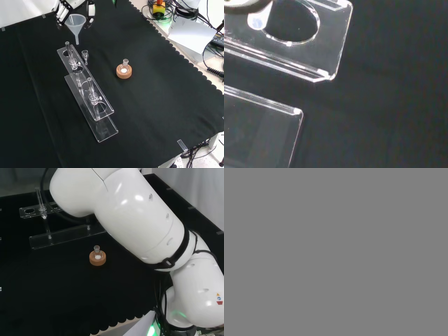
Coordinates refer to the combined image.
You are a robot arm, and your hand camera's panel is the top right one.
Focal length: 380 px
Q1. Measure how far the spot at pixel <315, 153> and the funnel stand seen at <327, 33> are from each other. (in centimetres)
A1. 19.3 cm

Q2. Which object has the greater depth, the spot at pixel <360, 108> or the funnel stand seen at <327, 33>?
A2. the spot at pixel <360, 108>

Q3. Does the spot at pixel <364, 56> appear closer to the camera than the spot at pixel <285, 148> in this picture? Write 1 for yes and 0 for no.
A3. 0

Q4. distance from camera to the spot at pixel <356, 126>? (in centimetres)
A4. 46.5 cm

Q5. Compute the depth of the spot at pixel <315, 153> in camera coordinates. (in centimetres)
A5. 42.7 cm

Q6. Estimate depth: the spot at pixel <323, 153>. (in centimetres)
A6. 43.0 cm

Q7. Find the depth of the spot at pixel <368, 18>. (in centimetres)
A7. 58.0 cm

